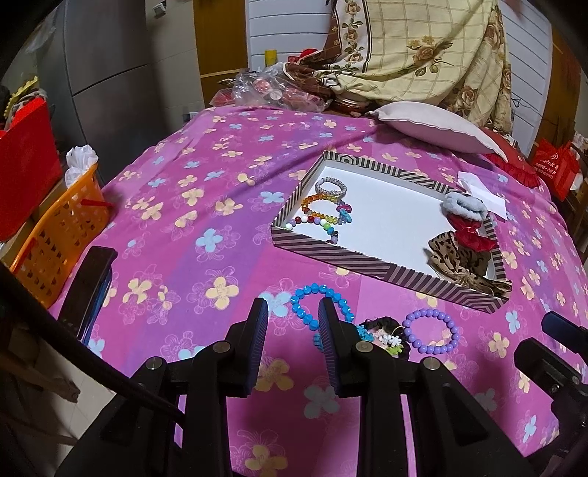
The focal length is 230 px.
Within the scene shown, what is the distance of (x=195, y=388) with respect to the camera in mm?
55

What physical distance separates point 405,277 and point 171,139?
0.732m

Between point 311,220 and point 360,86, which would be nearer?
point 311,220

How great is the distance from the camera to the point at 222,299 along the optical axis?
246mm

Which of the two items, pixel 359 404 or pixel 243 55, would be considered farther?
pixel 243 55

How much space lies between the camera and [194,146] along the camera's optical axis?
0.522 metres

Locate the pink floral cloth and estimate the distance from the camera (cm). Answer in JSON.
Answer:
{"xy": [176, 228], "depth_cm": 31.4}

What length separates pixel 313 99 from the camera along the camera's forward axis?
0.766 m

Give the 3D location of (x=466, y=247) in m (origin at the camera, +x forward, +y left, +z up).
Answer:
(0.258, -0.250, -0.002)

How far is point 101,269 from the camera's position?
0.829 feet

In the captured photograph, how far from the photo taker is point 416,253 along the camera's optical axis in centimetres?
28.5

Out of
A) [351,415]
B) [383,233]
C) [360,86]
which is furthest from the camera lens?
[360,86]

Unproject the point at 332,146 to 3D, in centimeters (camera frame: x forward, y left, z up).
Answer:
(47.2, -8.7, 22.6)

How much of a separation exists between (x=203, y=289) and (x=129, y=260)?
5.76 inches

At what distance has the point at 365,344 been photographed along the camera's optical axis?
0.077 meters

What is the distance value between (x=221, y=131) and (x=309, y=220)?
1.461 ft

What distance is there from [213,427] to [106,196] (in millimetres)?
588

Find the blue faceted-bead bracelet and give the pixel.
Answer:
[312, 295]

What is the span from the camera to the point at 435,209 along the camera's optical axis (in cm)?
34.8
